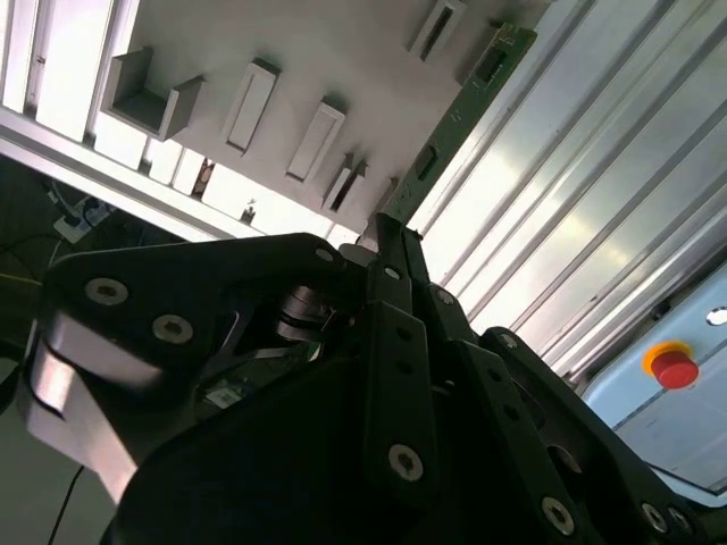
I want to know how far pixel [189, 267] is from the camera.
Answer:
approximately 4 in
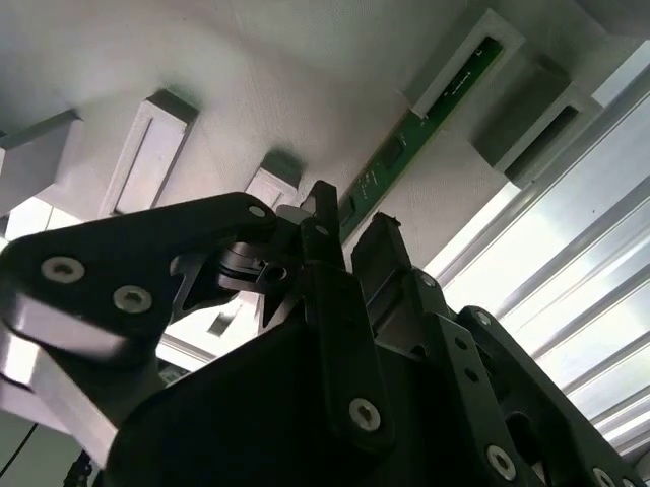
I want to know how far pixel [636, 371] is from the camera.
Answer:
approximately 9 in
